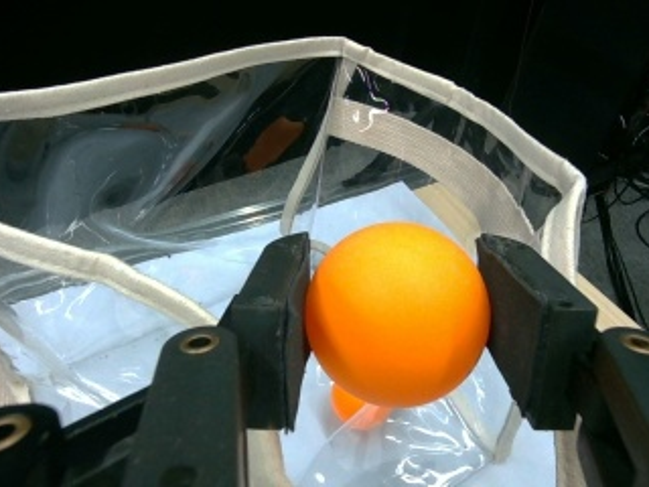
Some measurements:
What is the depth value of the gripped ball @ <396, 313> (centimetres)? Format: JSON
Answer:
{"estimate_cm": 8.4}
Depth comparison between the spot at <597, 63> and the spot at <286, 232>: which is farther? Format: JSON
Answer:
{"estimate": "spot at <597, 63>"}
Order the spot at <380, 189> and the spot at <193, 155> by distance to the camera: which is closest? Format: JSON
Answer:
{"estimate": "spot at <193, 155>"}
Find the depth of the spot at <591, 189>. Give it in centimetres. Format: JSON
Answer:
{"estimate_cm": 141.6}
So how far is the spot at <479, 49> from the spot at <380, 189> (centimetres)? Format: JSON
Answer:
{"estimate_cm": 97.5}
